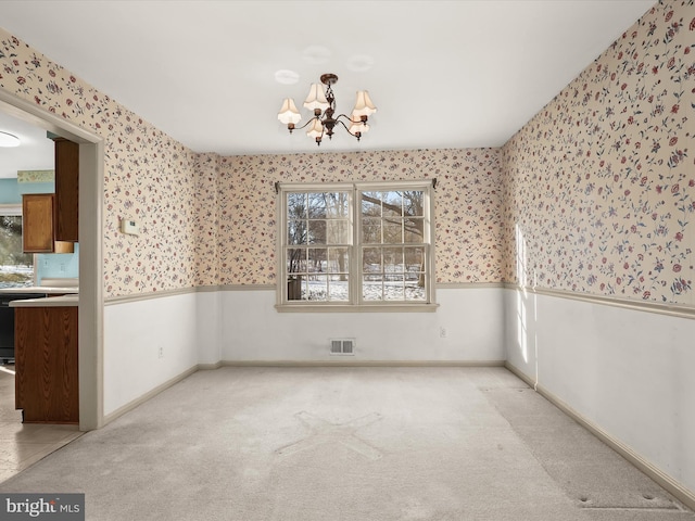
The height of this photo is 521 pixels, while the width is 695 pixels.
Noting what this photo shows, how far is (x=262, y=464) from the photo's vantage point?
8.37 ft

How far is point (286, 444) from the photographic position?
2.82 meters

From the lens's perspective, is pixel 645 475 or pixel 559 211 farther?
pixel 559 211

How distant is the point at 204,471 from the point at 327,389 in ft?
5.85

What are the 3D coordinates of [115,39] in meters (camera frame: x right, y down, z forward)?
(-1.49, -1.42, 2.63)

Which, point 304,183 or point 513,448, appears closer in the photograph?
point 513,448

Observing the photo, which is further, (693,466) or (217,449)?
(217,449)

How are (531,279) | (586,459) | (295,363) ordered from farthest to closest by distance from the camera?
(295,363) → (531,279) → (586,459)

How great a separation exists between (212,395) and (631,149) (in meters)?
3.94

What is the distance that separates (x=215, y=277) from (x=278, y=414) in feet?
7.57

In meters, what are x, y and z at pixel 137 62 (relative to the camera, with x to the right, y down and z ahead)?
(-1.49, -1.41, 2.91)

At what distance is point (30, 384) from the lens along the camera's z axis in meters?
3.29

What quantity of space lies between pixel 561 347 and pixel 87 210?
4066 millimetres

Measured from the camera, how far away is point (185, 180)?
4.87m

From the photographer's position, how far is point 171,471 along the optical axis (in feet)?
8.11

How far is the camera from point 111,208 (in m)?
3.48

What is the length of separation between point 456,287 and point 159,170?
3.63 m

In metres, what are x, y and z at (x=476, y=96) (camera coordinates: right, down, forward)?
(1.12, -1.43, 3.56)

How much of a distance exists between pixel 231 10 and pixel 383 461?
9.33 feet

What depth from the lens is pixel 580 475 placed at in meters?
2.39

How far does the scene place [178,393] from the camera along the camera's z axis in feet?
13.4

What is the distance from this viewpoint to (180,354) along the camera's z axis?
462 cm

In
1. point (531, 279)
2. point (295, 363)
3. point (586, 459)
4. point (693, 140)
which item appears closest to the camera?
point (693, 140)
